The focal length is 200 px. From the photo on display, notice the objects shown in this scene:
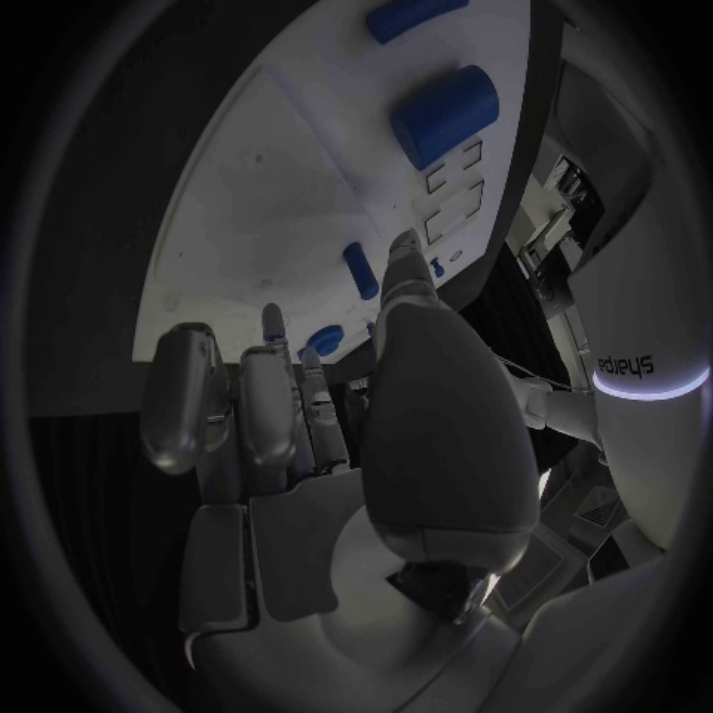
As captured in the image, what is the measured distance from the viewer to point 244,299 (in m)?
0.145

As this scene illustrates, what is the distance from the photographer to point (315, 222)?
123mm

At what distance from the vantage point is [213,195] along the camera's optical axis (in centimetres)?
7.4

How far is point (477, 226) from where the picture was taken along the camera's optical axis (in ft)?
0.744

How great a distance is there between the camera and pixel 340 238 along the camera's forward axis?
0.481 feet

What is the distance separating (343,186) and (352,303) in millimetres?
156

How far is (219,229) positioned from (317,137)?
0.067 metres

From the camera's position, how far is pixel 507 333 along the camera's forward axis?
1.029 metres

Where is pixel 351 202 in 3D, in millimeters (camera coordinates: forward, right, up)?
(123, 0, 85)

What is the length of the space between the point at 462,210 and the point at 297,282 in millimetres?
168

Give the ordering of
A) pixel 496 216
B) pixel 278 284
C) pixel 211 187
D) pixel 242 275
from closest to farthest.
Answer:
pixel 211 187
pixel 242 275
pixel 278 284
pixel 496 216

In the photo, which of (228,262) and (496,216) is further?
(496,216)

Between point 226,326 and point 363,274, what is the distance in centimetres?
13.9

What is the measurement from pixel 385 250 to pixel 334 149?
0.110 meters

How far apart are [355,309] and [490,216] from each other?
23.1 centimetres

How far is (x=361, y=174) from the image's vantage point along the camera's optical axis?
10.9cm

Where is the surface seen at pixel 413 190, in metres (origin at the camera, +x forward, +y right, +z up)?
(0.139, 0.051, 0.109)

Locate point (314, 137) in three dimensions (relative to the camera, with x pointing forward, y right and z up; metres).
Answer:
(0.078, -0.019, 0.089)

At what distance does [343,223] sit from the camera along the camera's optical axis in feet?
0.444

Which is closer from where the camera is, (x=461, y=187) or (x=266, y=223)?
(x=266, y=223)

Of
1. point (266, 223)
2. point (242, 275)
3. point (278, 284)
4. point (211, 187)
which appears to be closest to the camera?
point (211, 187)

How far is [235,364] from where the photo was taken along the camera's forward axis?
0.248 meters

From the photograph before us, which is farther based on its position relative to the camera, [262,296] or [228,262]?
[262,296]
